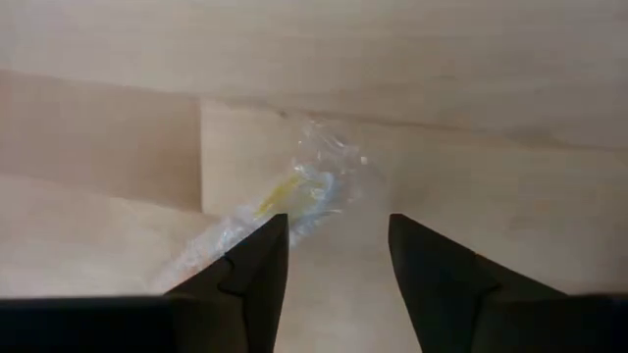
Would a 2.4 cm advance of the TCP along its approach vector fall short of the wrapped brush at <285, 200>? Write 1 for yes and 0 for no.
0

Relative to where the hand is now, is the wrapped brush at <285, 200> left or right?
left

